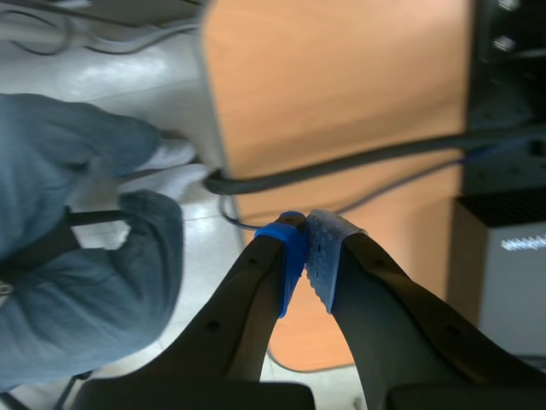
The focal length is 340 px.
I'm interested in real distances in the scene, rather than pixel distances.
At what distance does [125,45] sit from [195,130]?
29.6cm

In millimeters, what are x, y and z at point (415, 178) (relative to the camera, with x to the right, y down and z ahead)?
(144, -35, 343)

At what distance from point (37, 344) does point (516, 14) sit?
870mm

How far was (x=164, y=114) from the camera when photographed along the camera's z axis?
1018 mm

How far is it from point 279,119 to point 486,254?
0.226m

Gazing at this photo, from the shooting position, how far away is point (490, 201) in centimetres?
32.8

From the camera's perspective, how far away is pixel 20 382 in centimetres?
67.8

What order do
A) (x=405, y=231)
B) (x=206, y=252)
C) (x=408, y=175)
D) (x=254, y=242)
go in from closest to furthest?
(x=254, y=242) < (x=408, y=175) < (x=405, y=231) < (x=206, y=252)

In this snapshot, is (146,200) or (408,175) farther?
(146,200)

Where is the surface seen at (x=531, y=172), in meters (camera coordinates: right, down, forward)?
(0.257, -0.039, 0.334)

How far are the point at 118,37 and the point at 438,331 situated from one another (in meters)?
1.105

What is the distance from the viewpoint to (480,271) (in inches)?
12.20

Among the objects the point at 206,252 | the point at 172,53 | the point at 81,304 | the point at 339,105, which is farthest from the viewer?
the point at 206,252

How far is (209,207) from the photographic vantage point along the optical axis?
1139 millimetres

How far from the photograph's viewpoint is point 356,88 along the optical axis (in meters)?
0.312

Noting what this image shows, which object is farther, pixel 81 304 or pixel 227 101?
pixel 81 304

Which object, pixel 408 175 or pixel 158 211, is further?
pixel 158 211

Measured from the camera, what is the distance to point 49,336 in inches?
25.78

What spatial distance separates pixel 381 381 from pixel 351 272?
2.9cm

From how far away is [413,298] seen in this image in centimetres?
7.6

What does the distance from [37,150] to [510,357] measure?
72.3 centimetres

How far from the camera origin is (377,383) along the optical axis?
0.086 meters

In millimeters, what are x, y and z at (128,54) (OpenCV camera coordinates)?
(-419, -449, 948)
